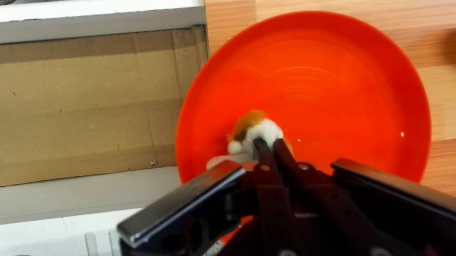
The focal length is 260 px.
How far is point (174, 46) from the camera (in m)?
0.293
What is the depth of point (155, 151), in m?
0.314
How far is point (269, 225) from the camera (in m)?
0.079
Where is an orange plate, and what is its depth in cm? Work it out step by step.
Position in the image: (311, 68)
Opposite edges: (186, 97), (425, 96)
Span in the image = sqrt((425 - 186)^2 + (97 - 96)^2) = 239 px
True span ≈ 17.0 cm
Distance = focal length * true span / span in the image = 260 * 17.0 / 239 = 18.5 cm
